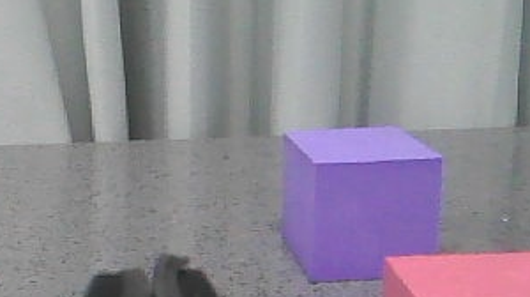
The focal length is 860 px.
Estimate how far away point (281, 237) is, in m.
0.47
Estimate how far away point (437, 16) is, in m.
0.68
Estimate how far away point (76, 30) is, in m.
0.67
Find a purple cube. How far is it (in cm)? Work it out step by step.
Pixel: (363, 188)
Edge pixels: (283, 204), (440, 204)
Apparent span = 440 - 283 = 157 px
Physical span: about 8.0 cm
Distance = focal length * physical span / apparent span = 860 * 8.0 / 157 = 43.8 cm
